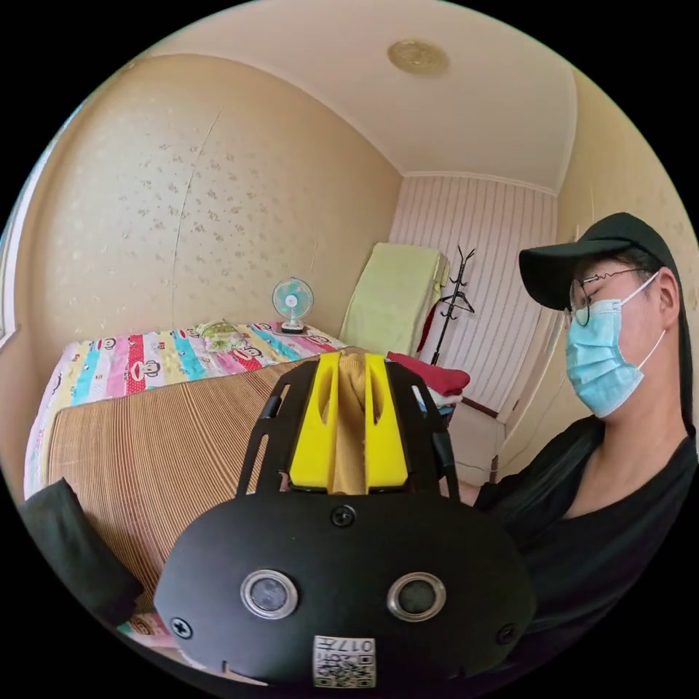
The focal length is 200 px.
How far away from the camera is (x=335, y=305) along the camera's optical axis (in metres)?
2.276

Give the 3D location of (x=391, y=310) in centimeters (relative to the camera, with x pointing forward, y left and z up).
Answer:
(215.3, -40.7, 48.3)

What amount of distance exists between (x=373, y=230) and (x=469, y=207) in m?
1.192

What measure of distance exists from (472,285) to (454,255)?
398 mm

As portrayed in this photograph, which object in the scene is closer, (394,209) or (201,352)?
(201,352)

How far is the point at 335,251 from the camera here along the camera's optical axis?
1.935m

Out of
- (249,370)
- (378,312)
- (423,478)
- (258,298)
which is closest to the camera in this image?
(423,478)

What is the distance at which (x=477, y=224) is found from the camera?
1.771 metres

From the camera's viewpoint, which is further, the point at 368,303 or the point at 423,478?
the point at 368,303

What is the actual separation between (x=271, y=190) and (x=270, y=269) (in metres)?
0.657

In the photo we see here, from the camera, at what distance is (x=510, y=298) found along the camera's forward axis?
174.9cm

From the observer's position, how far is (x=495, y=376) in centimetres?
203.5

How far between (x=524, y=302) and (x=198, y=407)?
271.9 cm

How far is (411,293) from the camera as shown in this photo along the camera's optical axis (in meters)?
2.028

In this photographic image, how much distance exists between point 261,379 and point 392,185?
8.854ft

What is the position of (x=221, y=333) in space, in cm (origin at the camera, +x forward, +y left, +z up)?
(118.7, 87.2, 14.8)

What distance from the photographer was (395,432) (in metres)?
0.076

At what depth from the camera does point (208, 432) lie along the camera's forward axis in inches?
22.39

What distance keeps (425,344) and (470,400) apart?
93.5cm

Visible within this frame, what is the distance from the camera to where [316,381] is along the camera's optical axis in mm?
99

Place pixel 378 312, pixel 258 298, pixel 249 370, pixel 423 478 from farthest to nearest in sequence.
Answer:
1. pixel 378 312
2. pixel 258 298
3. pixel 249 370
4. pixel 423 478

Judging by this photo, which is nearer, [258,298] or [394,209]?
[258,298]

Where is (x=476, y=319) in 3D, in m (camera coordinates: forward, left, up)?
(2.018, -1.365, 0.402)
